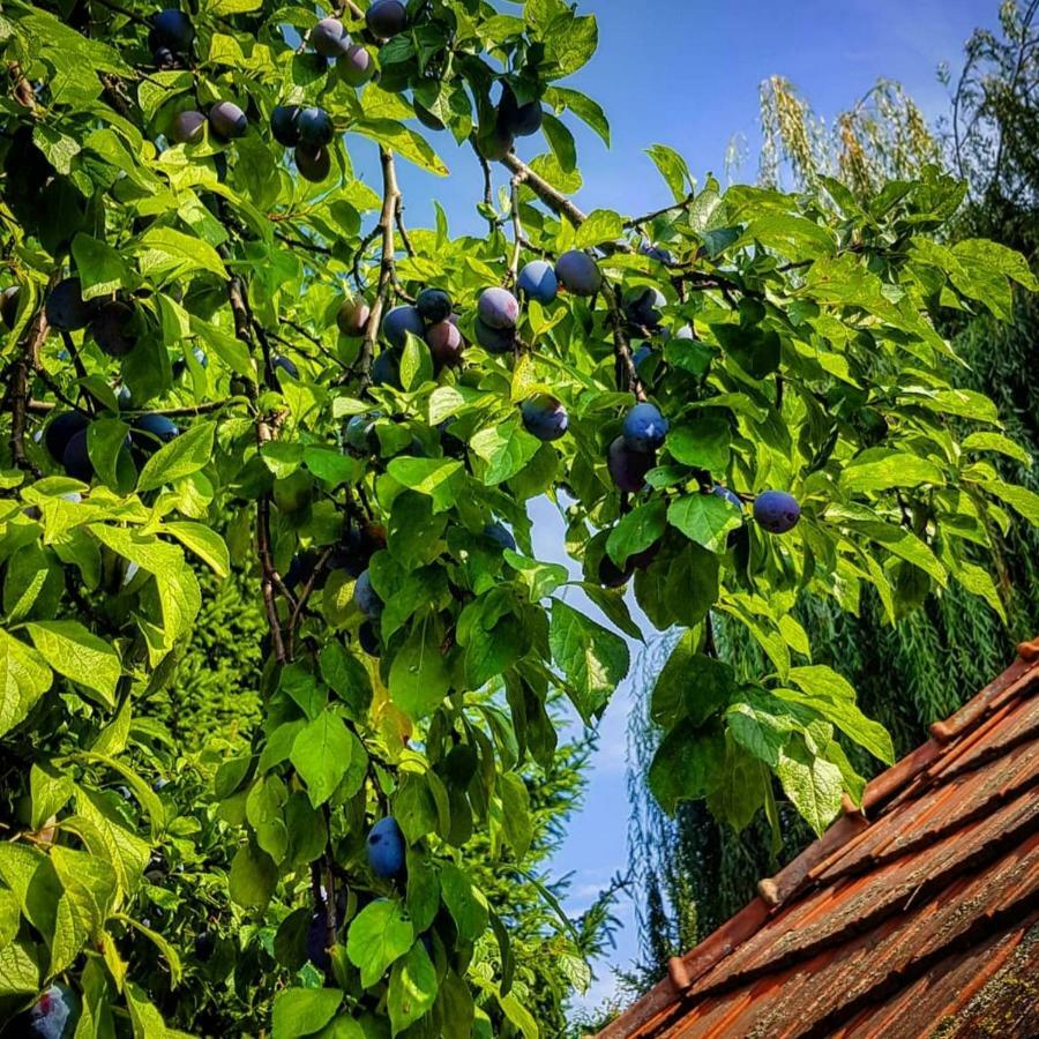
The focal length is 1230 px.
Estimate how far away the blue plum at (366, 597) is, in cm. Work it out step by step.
Opposite edges: (359, 574), (376, 618)
True span: about 4.6 cm
Span in the image = sqrt((376 - 359)^2 + (618 - 574)^2) = 47 px
Depth = focal length * true span / span in the image = 1230 * 4.6 / 47 = 120.4 cm
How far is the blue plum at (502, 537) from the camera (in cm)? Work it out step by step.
Opposite edges: (493, 520), (513, 551)
True span: about 3.4 cm
Span in the image = sqrt((513 - 493)^2 + (551 - 520)^2) = 37 px
Depth = focal length * true span / span in the image = 1230 * 3.4 / 37 = 113.0 cm
